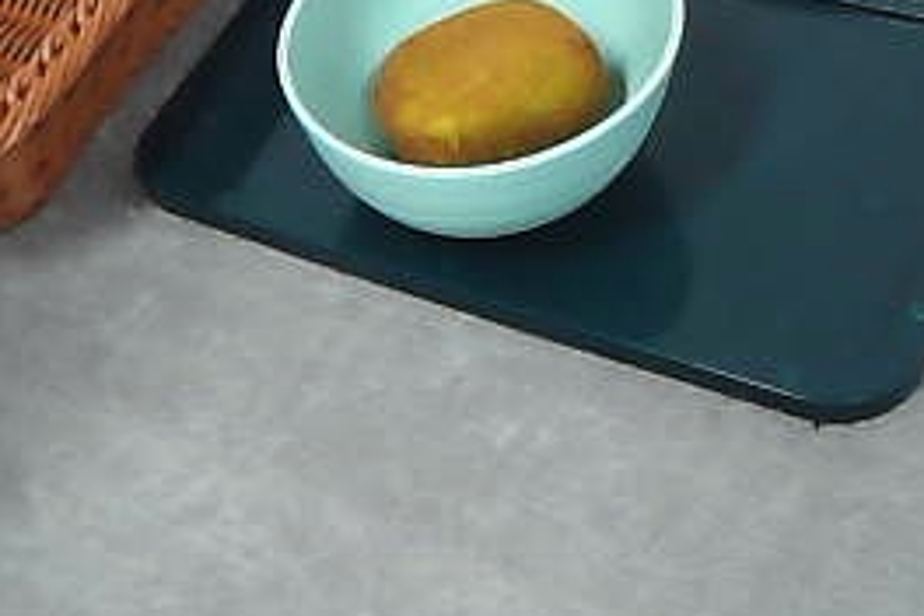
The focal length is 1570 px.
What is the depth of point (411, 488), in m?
0.452
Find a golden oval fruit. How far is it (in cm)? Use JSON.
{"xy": [488, 85], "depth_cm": 46.7}
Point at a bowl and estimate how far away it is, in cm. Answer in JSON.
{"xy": [344, 85], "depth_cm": 49.6}
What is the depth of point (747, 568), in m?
0.418
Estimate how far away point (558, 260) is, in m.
0.484
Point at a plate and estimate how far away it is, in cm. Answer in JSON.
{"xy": [869, 159], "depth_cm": 48.2}
